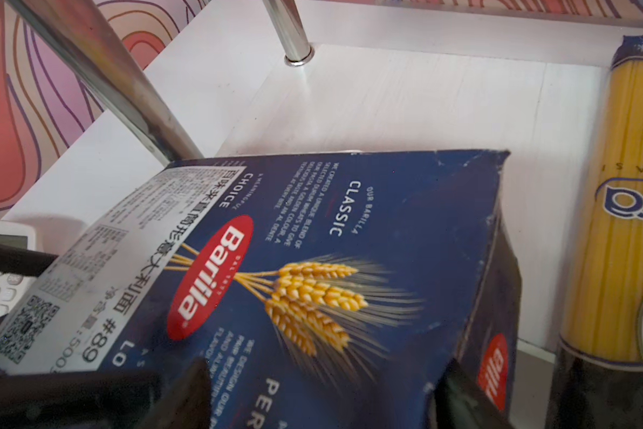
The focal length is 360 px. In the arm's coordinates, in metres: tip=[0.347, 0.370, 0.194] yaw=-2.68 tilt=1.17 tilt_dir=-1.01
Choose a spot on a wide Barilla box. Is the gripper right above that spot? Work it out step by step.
Wide Barilla box: pixel (327, 272)
Where the gripper would land: (328, 383)
Error right in the picture ≈ -0.002 m
Error up in the picture ≈ 0.034 m
Picture right, in the arm's axes = (cos(yaw), sin(yaw)) = (cos(-2.68), sin(-2.68)) = (-0.895, -0.445)
Picture up, in the arm's axes = (-sin(yaw), cos(yaw)) = (0.445, -0.895)
Move = error right × picture right + error up × picture up = -0.002 × (-0.895, -0.445) + 0.034 × (0.445, -0.895) = (0.017, -0.030) m
New position = tip + move = (0.347, 0.370) + (0.017, -0.030) = (0.364, 0.340) m
Length of the move = √(0.017² + (-0.030)²) = 0.034 m
Lined up (within 0.02 m)? 0.034 ≥ 0.02, so no
